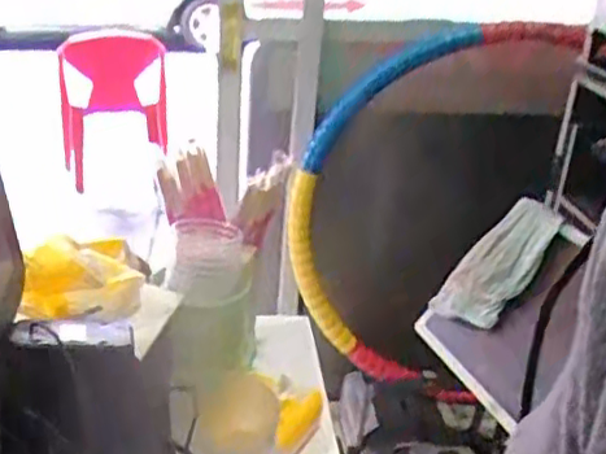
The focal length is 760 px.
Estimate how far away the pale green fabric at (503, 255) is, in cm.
123.7
